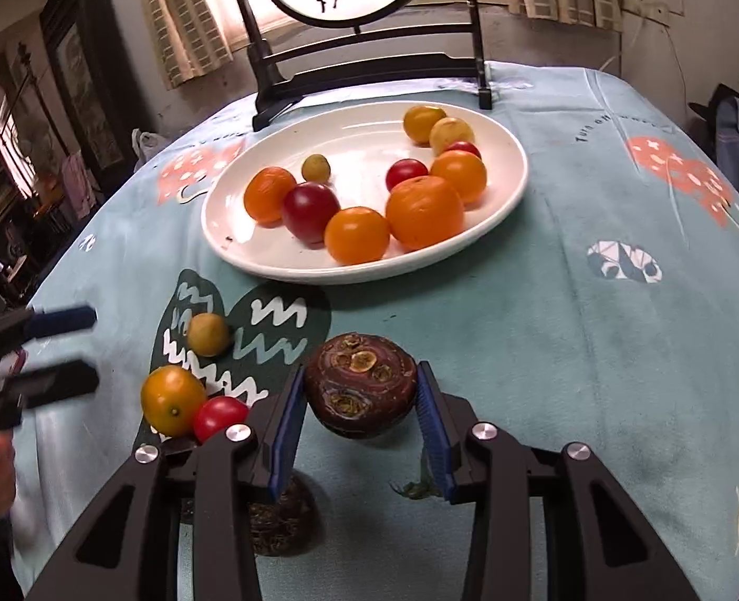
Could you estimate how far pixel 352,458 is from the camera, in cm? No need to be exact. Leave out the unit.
13
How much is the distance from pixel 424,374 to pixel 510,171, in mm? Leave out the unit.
167
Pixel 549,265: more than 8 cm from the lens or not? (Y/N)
Y
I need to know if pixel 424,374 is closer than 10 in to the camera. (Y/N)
Y
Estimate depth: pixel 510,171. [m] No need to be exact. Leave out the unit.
0.20
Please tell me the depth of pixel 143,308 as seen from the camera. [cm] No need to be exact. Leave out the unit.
22
